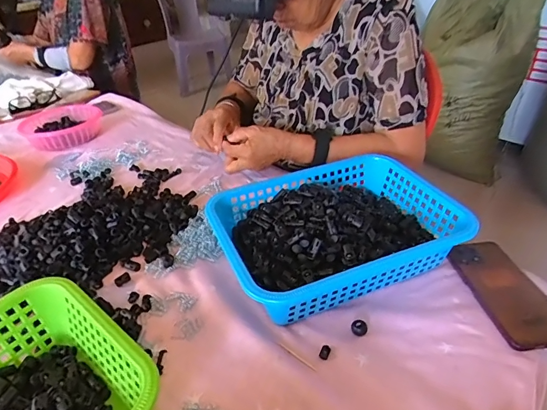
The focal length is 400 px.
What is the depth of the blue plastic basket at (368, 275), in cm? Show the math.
Edge pixels: (243, 291), (467, 208)
True span ≈ 31.9 cm
Span in the image = √((467 − 243)² + (291 − 208)²) = 239 px
Depth = focal length × true span / span in the image = 400 × 31.9 / 239 = 53.4 cm
